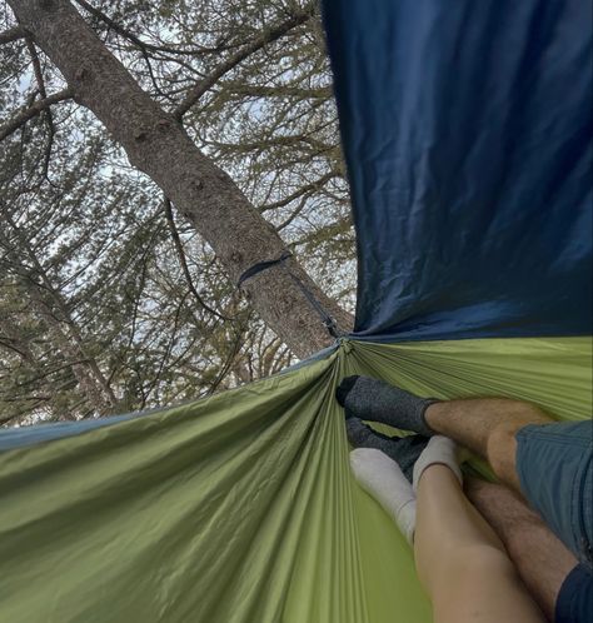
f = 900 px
does the tree branch at (185, 262) exceed 3.1 metres in distance from the camera

yep

What's the camera depth reading for the white sock at (385, 487)? (Unit: m) Just the number.

2.00

Could you figure out which of point (446, 40) and the sock at (384, 404) is farther away?

sock at (384, 404)

Give the depth of point (531, 40) relative to the camera. (Unit: m) Just the number.

1.50

Which is closer to the camera if you compare point (172, 529) and point (327, 8)?

point (327, 8)

Between the white sock at (385, 487) and the sock at (384, 404), what's the distance? (Unit: m) Just the number.

0.20

How far apart, point to point, are point (172, 529) and the tree branch at (185, 262)? (Unit: m) Just the number.

2.63

